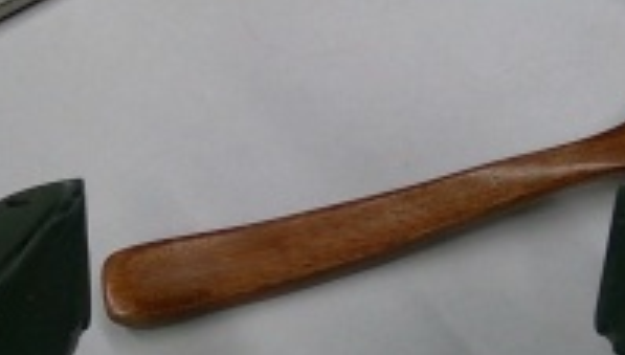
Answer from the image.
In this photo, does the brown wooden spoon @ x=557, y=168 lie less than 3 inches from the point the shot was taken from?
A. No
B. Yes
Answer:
A
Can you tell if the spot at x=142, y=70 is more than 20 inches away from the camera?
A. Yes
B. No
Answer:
B
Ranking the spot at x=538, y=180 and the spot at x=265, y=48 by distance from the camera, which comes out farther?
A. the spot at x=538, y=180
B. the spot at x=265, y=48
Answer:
B
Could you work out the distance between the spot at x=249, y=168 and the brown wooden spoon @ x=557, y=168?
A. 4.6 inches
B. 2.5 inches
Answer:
B
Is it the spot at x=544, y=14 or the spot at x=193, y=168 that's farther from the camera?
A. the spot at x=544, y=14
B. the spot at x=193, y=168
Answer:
A
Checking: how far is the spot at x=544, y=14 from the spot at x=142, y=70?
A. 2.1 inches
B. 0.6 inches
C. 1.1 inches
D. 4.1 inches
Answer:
D
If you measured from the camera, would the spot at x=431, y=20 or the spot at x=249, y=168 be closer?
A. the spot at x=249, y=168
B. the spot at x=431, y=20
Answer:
A
